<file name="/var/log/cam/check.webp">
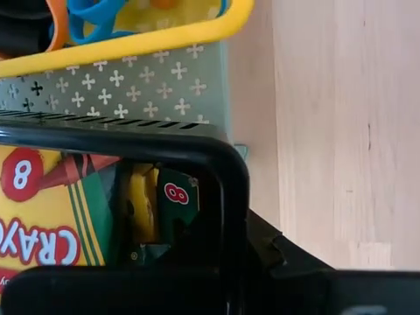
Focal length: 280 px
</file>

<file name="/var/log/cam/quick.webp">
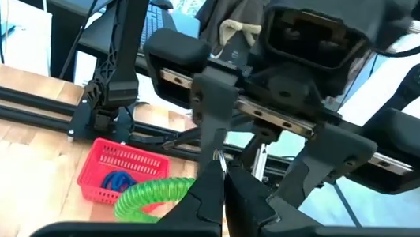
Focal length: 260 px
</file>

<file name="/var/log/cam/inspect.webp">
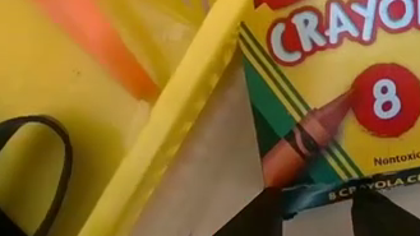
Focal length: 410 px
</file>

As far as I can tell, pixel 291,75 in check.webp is 0.24 m from the camera.
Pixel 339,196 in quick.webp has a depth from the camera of 2.22 m.
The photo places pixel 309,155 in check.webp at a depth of 0.25 m.
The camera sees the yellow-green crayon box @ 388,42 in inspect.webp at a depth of 0.10 m.
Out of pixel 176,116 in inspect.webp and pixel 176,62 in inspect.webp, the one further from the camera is pixel 176,62 in inspect.webp.
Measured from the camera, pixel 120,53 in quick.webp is 0.44 m away.
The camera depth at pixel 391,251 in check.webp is 0.26 m.
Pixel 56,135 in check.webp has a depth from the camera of 0.08 m.
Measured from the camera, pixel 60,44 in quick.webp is 0.72 m away.
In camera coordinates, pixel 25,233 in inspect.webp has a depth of 0.13 m.
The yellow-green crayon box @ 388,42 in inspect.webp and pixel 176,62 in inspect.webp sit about 0.06 m from each other.
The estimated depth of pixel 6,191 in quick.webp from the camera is 0.39 m.
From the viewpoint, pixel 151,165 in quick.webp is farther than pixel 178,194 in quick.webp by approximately 0.42 m.
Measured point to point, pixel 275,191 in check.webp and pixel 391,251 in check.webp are 0.11 m apart.
